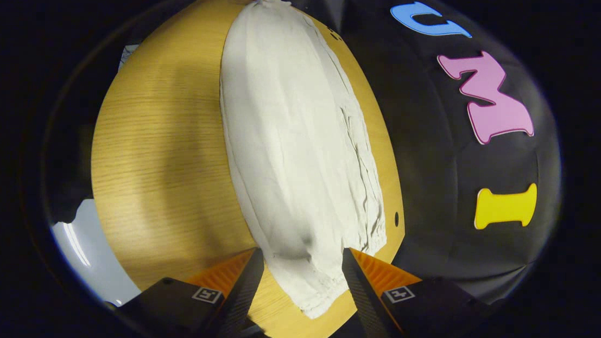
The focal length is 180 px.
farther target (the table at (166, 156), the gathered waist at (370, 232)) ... gathered waist
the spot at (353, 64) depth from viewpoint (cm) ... 56.9
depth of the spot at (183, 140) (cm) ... 11.6
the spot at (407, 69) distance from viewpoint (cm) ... 46.6
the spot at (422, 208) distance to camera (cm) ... 54.6
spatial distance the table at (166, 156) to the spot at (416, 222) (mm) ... 791
